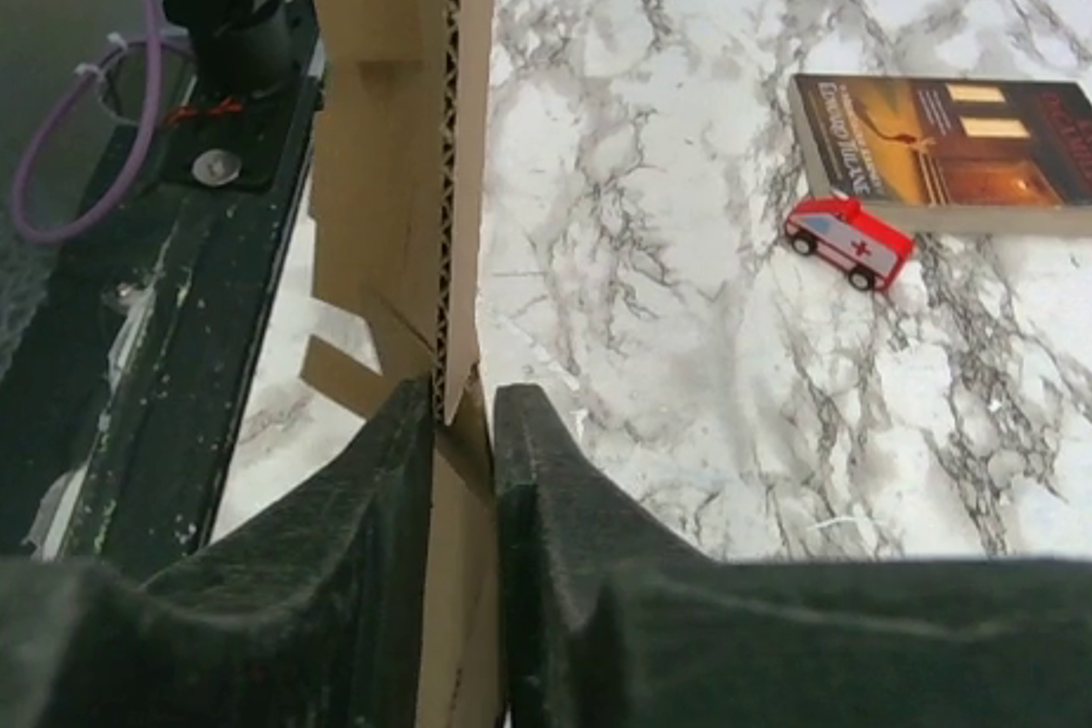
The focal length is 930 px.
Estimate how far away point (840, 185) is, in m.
0.558
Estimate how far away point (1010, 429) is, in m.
0.487
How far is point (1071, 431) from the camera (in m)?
0.486
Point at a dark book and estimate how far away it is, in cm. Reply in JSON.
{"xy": [941, 157], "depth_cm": 58.0}
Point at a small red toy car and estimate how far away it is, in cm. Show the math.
Pixel: (859, 244)
Edges: (795, 206), (899, 271)
Apparent span = √((899 - 795)² + (271 - 206)²) = 123 px
Real span ≈ 6.8 cm
Distance = focal length · real span / apparent span = 930 · 6.8 / 123 = 51.4 cm
